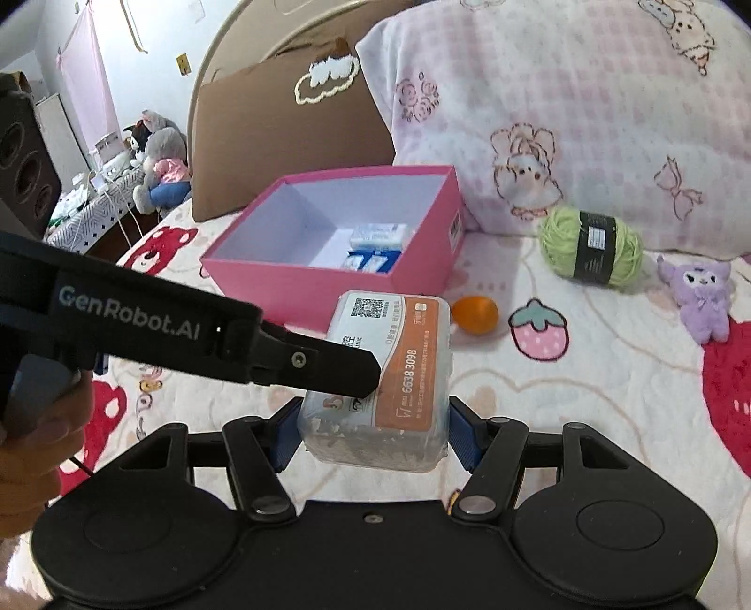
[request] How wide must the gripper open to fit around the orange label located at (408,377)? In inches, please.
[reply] 0.7in
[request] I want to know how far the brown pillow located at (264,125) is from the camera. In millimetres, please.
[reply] 613mm
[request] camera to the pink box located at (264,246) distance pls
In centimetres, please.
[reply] 51.4cm
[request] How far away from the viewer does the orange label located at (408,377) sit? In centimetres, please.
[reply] 13.4cm
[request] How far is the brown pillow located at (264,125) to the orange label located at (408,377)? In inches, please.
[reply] 27.0in
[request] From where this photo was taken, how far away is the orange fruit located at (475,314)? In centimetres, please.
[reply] 33.2cm
